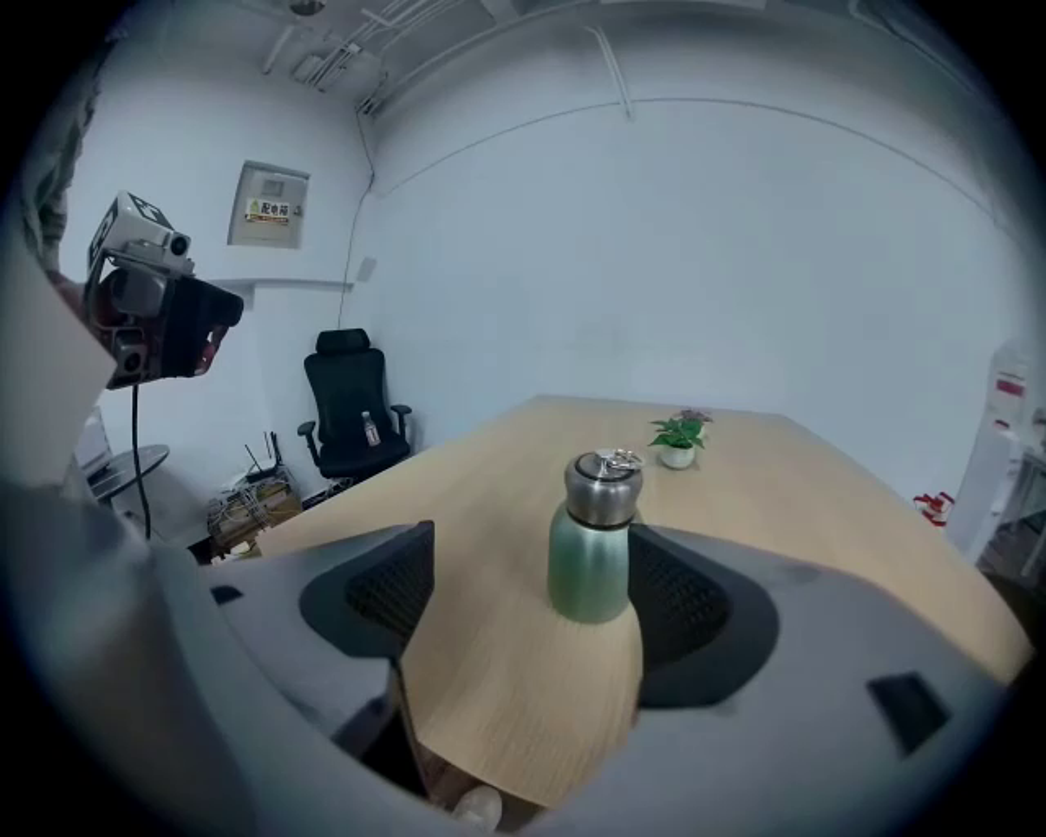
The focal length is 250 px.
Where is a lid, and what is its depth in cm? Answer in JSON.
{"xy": [605, 481], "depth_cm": 15.0}
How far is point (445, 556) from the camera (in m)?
0.245
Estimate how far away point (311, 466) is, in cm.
139.8
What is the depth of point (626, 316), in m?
0.912
